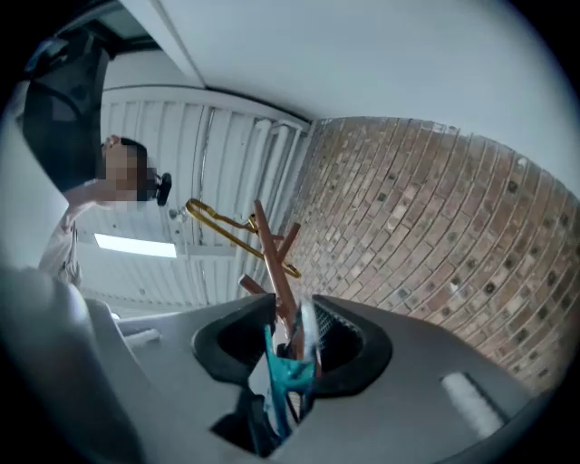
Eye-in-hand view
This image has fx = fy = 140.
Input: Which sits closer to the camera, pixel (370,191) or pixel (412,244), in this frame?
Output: Pixel (412,244), I think.
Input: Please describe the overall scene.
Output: The view is a tilted, wide-angle image of an indoor space with a brick wall on the right and a white ribbed surface on the left. A brown wooden stand and a gold-coloured hanger appear near the centre, above a grey and black gripper. A person with a blurred face is visible at the left.
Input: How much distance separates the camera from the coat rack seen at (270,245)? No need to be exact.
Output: 12 in.
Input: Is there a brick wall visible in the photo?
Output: Yes, a brick wall is visible on the right side.
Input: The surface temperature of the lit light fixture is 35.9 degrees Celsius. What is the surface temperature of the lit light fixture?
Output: 35.9 degrees Celsius.
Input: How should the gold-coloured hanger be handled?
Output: Grip the frame gently and lift slowly.
